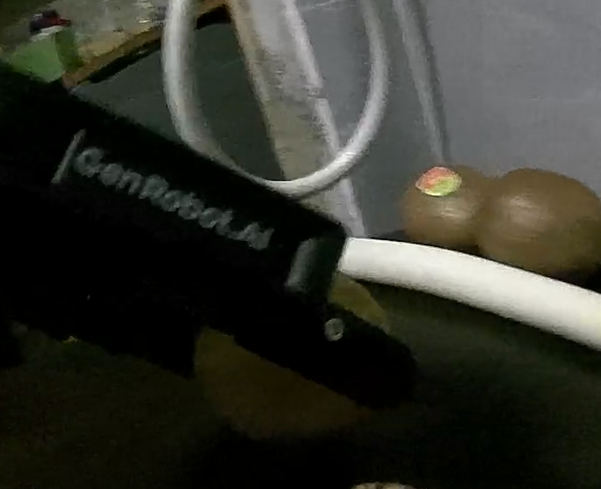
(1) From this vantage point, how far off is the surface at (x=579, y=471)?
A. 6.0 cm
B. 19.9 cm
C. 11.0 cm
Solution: B. 19.9 cm
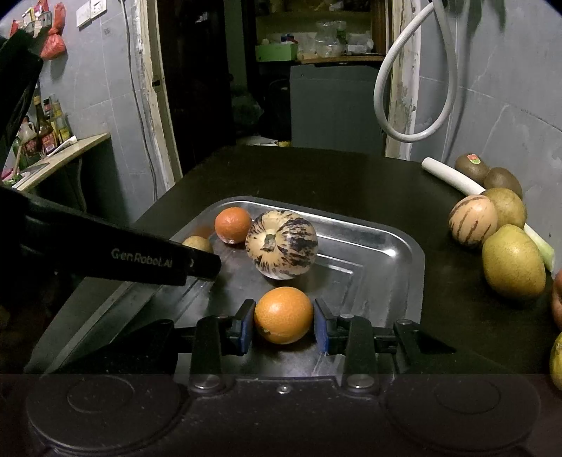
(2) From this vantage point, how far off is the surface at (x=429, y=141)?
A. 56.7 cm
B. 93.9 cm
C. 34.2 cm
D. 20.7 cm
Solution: A. 56.7 cm
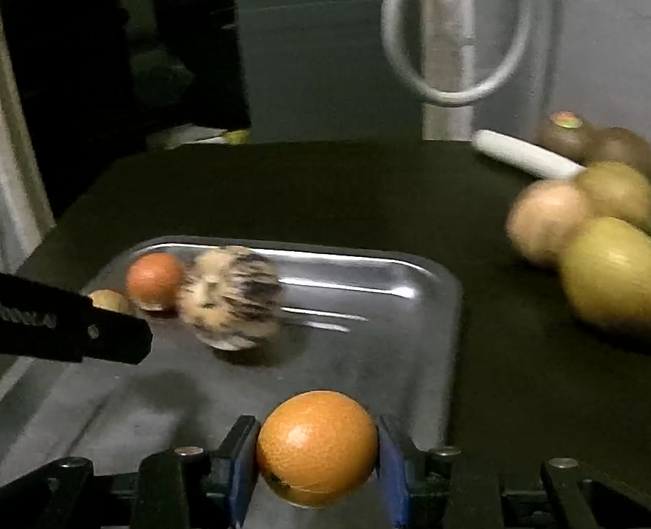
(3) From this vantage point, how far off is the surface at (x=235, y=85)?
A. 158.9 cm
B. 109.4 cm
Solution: A. 158.9 cm
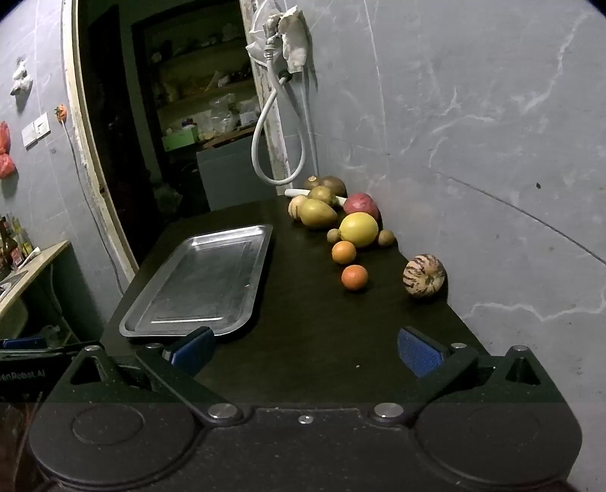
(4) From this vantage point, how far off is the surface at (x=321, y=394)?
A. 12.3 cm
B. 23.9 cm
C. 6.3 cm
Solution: B. 23.9 cm
